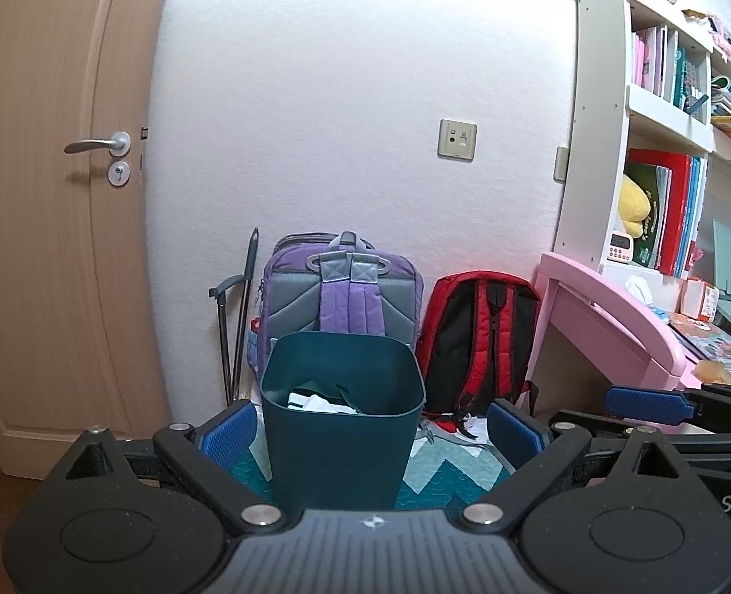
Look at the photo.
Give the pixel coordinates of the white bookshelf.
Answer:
653,128
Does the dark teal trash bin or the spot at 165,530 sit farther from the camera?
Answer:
the dark teal trash bin
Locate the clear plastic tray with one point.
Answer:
The camera can't see the clear plastic tray from here.
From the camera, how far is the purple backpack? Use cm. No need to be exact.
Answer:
68 centimetres
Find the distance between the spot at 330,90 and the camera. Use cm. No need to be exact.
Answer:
72 centimetres
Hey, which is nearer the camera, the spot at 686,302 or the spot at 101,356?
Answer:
the spot at 686,302
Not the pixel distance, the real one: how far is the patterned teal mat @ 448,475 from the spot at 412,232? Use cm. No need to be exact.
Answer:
53 centimetres
